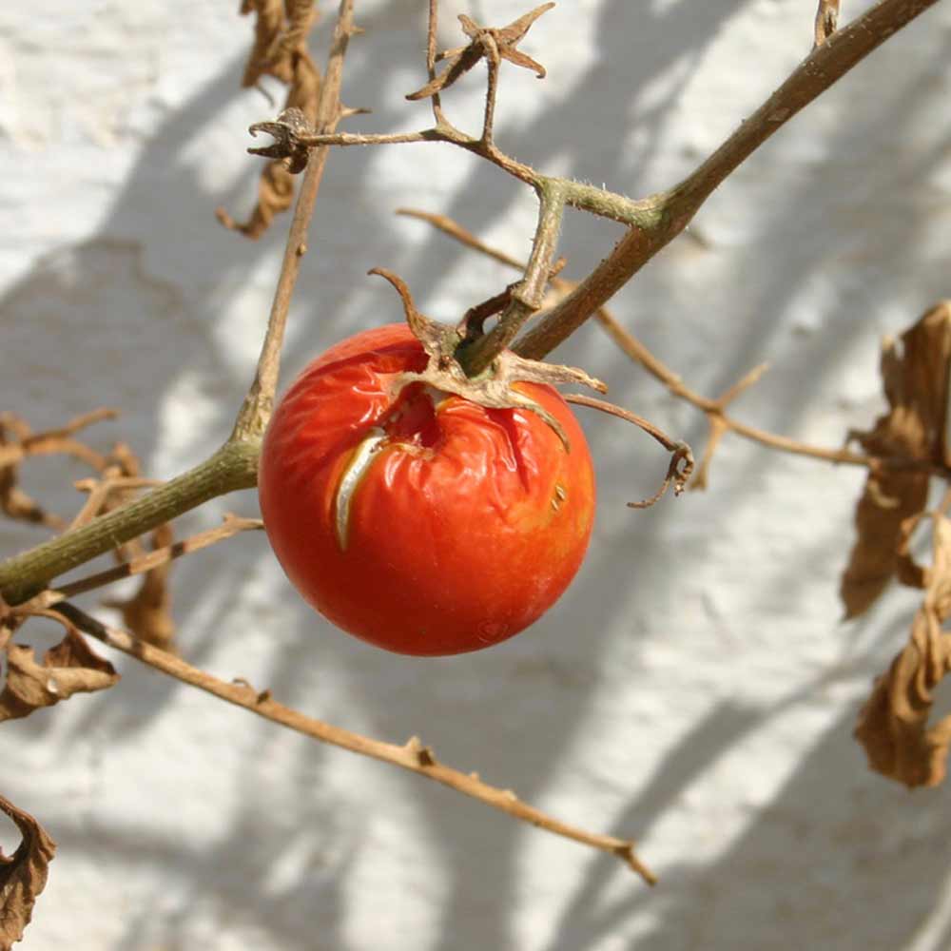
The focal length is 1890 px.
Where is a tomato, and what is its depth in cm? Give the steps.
Position in the image: (421, 501)
Edge pixels: (270, 424), (572, 575)
Size in pixels = √((572 - 270)² + (575 - 424)²) = 338 px
Real size ≈ 4.8 cm
Depth = focal length · real size / size in pixels = 1890 · 4.8 / 338 = 26.8 cm
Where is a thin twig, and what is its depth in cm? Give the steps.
Position in the image: (350, 740)
Edge pixels: (60, 611), (654, 878)
Size in pixels = √((654 - 60)² + (878 - 611)²) = 651 px
Real size ≈ 11.6 cm
Depth = focal length · real size / size in pixels = 1890 · 11.6 / 651 = 33.7 cm
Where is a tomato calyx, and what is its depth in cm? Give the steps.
Position in the image: (485, 381)
Edge pixels: (371, 273), (607, 391)
Size in pixels = √((607 - 371)² + (391 - 273)²) = 264 px
Real size ≈ 3.7 cm
Depth = focal length · real size / size in pixels = 1890 · 3.7 / 264 = 26.5 cm
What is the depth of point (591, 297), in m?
0.273
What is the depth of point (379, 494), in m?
0.261
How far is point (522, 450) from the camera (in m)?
0.266
